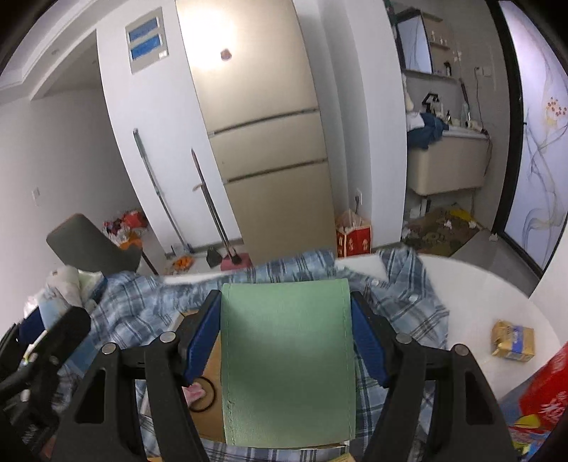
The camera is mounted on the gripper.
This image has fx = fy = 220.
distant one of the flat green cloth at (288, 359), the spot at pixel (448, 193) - the spot at pixel (448, 193)
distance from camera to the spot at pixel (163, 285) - 41.7 centimetres
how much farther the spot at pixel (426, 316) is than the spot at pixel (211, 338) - 12.8 centimetres
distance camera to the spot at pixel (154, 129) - 124.6 centimetres
